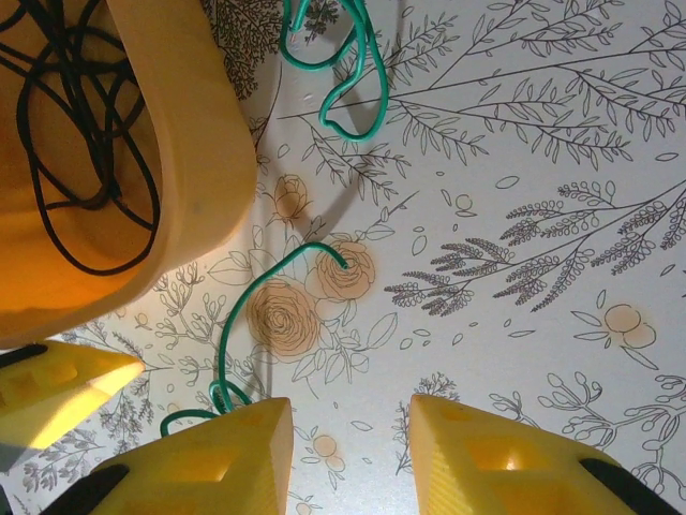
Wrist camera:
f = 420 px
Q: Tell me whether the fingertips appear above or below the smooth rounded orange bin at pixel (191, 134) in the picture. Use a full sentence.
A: In the picture, the fingertips are below the smooth rounded orange bin at pixel (191, 134).
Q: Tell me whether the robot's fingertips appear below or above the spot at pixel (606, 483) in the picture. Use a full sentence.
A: In the picture, the robot's fingertips are above the spot at pixel (606, 483).
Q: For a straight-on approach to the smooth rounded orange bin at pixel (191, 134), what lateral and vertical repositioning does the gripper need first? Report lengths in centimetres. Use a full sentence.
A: Depth aside, aligning with the smooth rounded orange bin at pixel (191, 134) needs a move of 5.0 cm to the left and 5.1 cm up.
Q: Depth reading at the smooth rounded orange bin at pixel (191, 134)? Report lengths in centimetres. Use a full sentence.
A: From the look of it, the smooth rounded orange bin at pixel (191, 134) is 13.2 cm from the camera.
